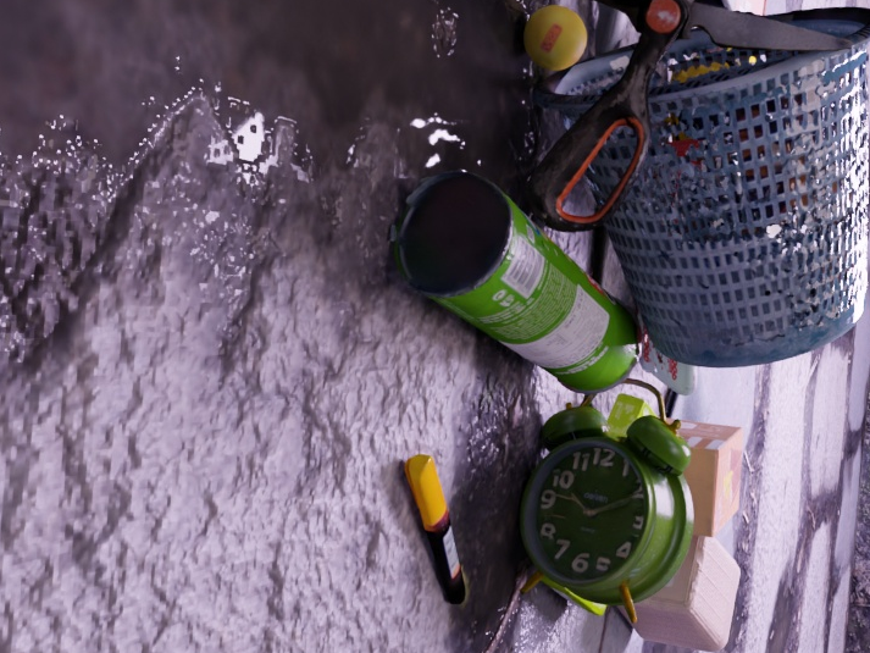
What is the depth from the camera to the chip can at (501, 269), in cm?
67.2
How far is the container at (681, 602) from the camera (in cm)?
100.9
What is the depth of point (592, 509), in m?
0.857
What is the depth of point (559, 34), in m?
0.689
